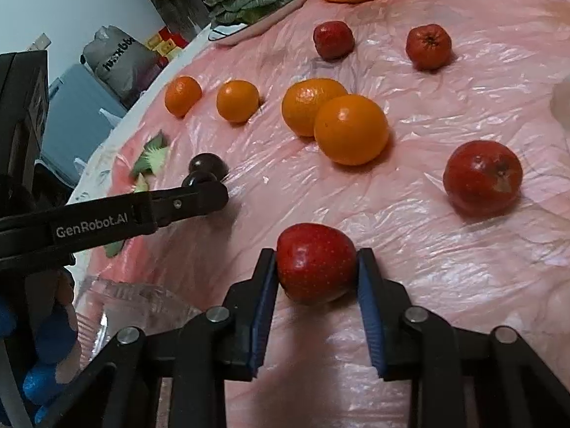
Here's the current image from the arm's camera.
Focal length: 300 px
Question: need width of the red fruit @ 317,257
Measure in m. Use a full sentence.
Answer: From the image, the width of the red fruit @ 317,257 is estimated at 0.028 m.

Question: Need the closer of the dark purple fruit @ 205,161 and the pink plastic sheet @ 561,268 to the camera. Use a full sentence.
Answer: Of the two, the dark purple fruit @ 205,161 and the pink plastic sheet @ 561,268, the one nearest the camera is the pink plastic sheet.

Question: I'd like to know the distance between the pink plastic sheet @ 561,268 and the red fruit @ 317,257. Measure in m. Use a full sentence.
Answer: The 3D distance between the pink plastic sheet @ 561,268 and the red fruit @ 317,257 comes to 0.093 m.

